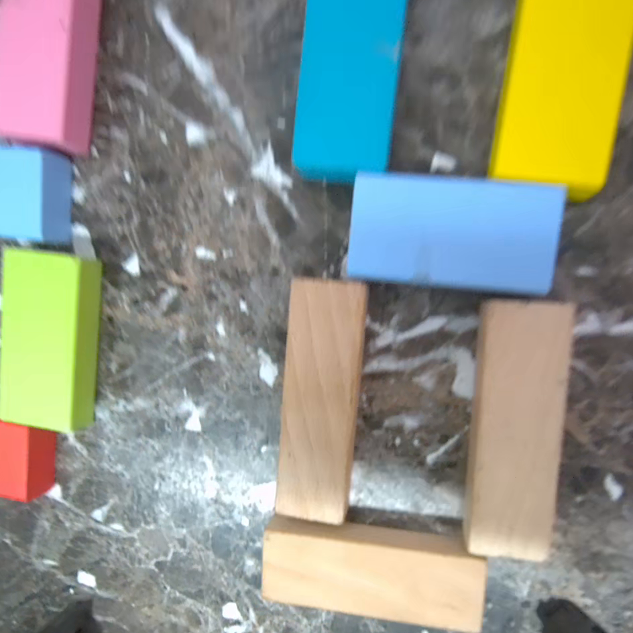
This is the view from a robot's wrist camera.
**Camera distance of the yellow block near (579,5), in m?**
0.121 m

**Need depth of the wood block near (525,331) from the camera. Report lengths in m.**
0.134 m

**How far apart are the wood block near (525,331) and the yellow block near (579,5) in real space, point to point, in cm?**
8.2 cm

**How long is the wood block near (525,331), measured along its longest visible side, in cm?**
7.4 cm

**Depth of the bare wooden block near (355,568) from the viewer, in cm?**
15.1 cm

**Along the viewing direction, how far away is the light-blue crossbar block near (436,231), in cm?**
13.6 cm

